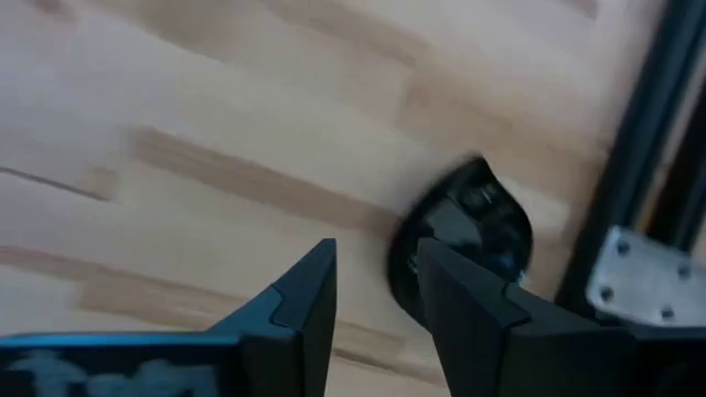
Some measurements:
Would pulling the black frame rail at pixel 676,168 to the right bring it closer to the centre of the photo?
no

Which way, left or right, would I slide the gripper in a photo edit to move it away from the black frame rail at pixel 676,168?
left

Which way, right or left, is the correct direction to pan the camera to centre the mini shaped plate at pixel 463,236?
right

